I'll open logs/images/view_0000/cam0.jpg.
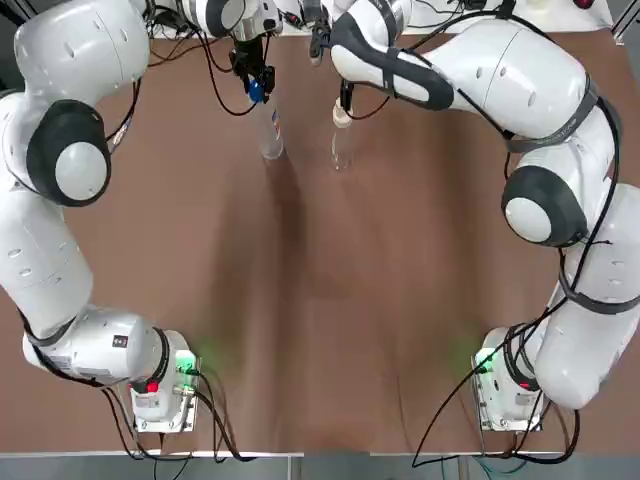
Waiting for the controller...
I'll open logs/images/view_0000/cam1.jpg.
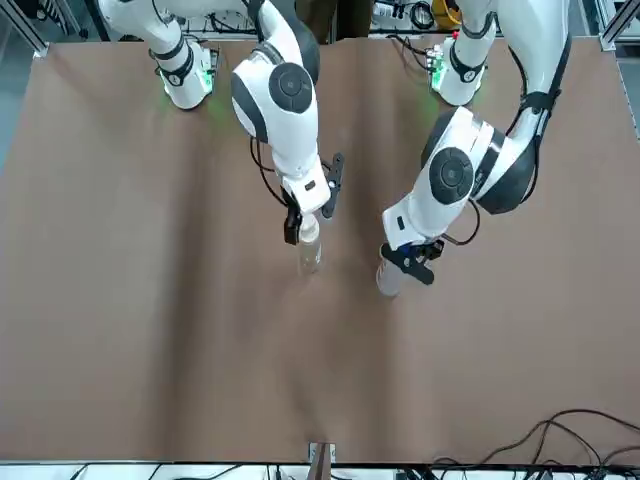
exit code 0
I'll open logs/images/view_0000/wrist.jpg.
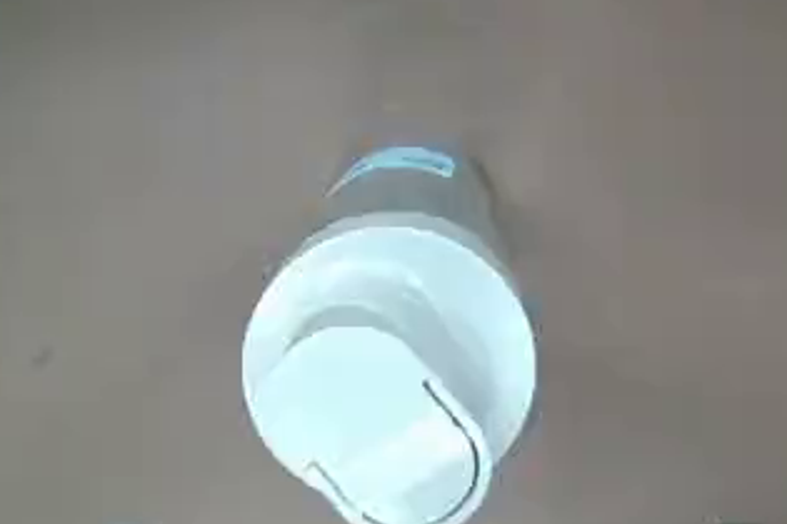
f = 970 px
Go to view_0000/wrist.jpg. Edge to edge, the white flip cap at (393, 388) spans 2.3 in.
